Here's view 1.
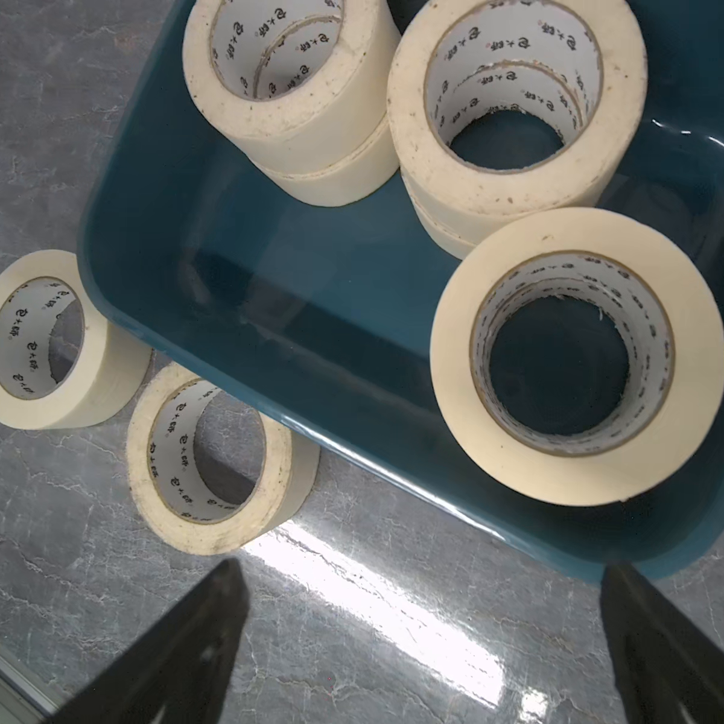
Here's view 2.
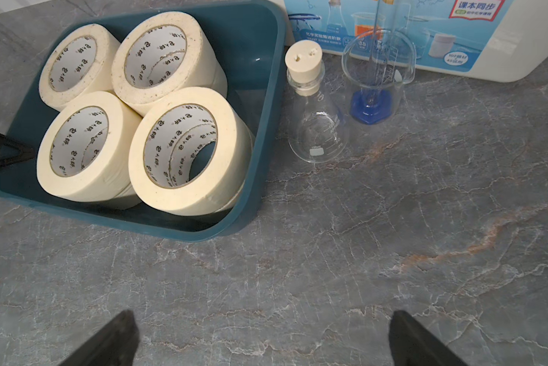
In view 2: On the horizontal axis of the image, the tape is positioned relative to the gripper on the left.
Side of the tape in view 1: right.
